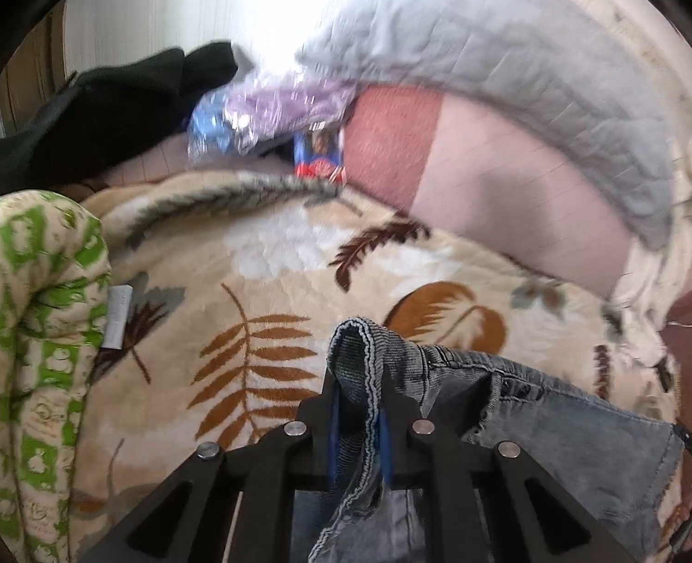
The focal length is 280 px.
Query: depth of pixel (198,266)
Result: About 9.6 in from the camera.
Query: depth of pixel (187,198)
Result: Somewhere near 9.3 in.
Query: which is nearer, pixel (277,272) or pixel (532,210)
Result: pixel (277,272)
